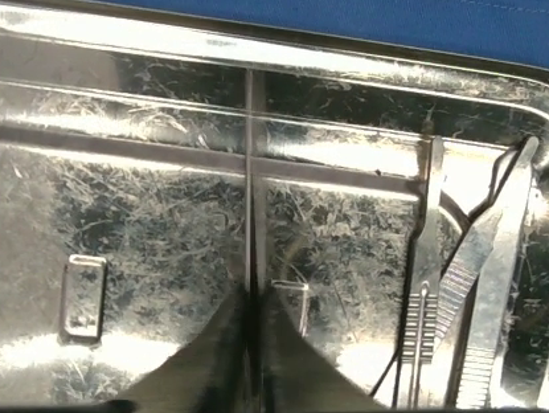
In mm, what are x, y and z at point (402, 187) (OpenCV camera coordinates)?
(38, -6, 152)

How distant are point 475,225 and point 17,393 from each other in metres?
0.15

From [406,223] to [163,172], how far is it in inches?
2.89

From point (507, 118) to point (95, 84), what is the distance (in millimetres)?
119

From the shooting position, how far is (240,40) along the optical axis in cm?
14.4

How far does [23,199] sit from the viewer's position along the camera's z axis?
0.496 feet

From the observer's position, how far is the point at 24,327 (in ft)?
0.51

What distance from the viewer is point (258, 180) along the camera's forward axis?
15.2 centimetres

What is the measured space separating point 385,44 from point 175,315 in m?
0.10

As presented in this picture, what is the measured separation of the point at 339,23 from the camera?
0.472 feet

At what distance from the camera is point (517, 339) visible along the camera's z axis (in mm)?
157

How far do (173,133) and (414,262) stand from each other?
8.0 cm

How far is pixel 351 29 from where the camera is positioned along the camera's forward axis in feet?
0.47

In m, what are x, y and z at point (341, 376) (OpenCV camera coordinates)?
(0.011, 0.029, 0.087)

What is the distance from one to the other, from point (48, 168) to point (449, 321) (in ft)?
0.42

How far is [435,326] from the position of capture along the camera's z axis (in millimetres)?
156

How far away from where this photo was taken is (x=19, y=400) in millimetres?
158

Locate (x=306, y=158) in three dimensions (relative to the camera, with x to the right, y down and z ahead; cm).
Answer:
(0.9, -1.4, 15.1)
